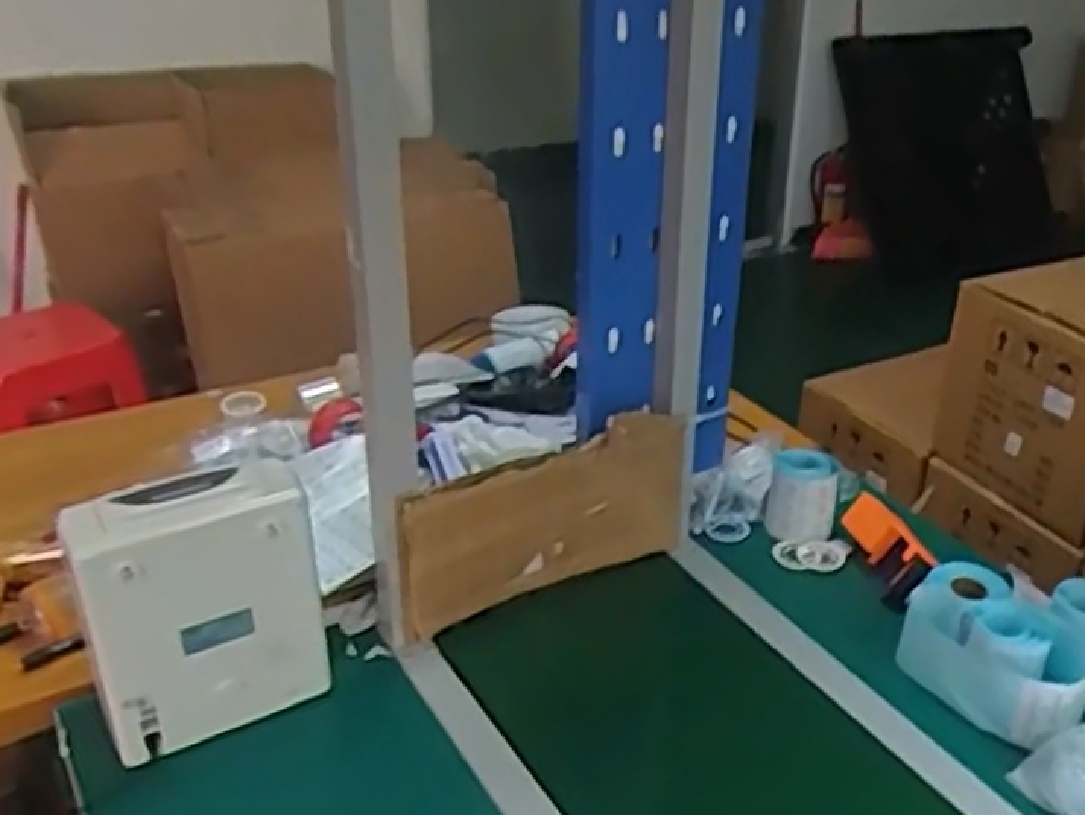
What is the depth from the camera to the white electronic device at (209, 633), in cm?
98.0
